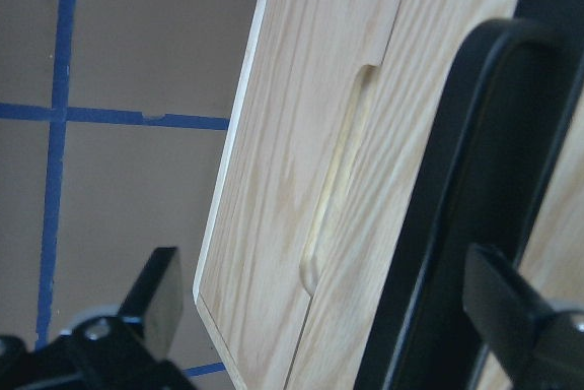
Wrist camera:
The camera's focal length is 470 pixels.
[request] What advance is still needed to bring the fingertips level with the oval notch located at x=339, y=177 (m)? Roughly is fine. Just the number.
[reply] 0.08
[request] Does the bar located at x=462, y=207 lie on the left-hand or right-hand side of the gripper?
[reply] right
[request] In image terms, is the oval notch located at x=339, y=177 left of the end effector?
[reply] Nope
